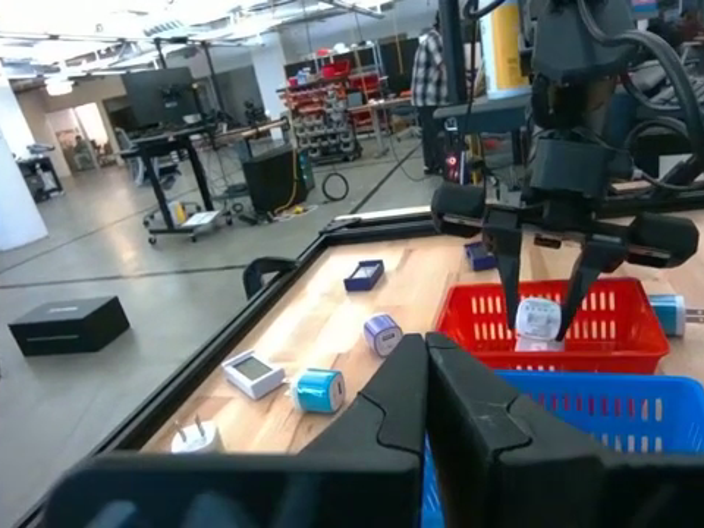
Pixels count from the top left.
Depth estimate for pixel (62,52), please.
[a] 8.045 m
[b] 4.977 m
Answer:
[b] 4.977 m
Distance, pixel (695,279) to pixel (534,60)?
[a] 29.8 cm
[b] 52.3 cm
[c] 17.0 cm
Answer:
[a] 29.8 cm
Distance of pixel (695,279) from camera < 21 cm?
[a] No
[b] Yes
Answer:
[a] No
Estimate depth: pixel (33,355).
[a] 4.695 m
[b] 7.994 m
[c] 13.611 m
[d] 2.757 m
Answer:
[d] 2.757 m
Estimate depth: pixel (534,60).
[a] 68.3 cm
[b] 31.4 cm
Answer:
[b] 31.4 cm
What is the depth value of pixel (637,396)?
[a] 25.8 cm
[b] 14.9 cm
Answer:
[a] 25.8 cm
